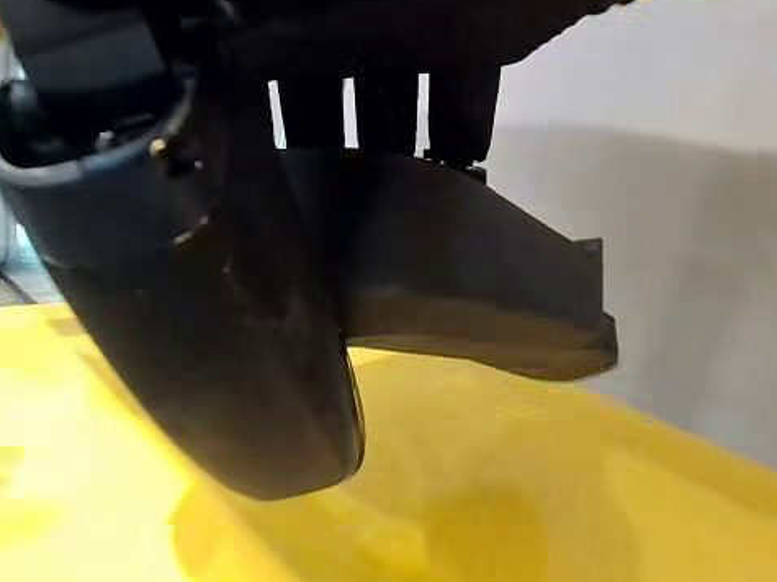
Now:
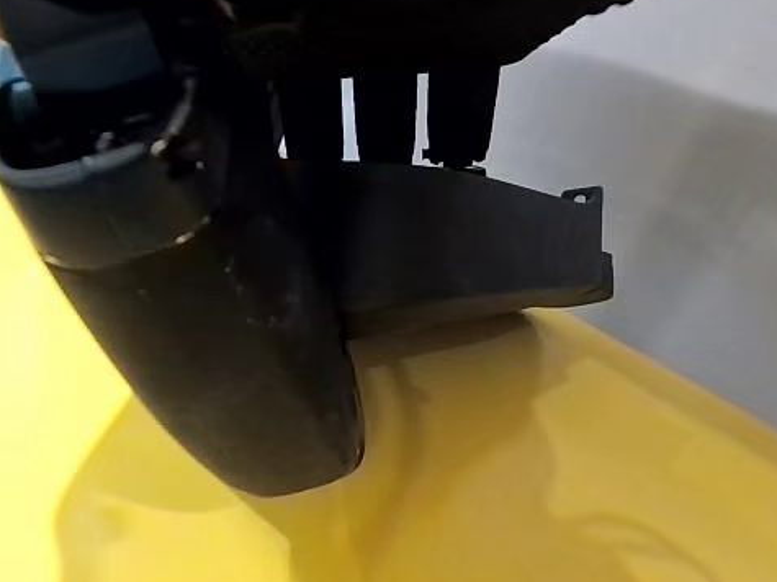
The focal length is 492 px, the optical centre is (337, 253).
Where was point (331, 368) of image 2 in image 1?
on the gripper
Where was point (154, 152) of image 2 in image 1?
on the gripper
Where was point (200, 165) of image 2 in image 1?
on the gripper
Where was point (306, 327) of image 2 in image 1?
on the gripper
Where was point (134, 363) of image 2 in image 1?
on the gripper
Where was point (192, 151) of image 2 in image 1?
on the gripper
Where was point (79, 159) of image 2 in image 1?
on the gripper
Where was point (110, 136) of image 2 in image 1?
on the gripper
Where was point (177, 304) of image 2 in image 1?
on the gripper
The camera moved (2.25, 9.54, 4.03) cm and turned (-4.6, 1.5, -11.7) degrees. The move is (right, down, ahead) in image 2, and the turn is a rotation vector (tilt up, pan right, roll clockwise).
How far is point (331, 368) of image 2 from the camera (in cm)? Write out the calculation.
Match in image 1: it moves with the camera, so can't triangulate
Depth by eye ≈ 7.5 cm
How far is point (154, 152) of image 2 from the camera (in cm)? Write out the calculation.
Match in image 1: it moves with the camera, so can't triangulate
Depth by eye ≈ 5.4 cm
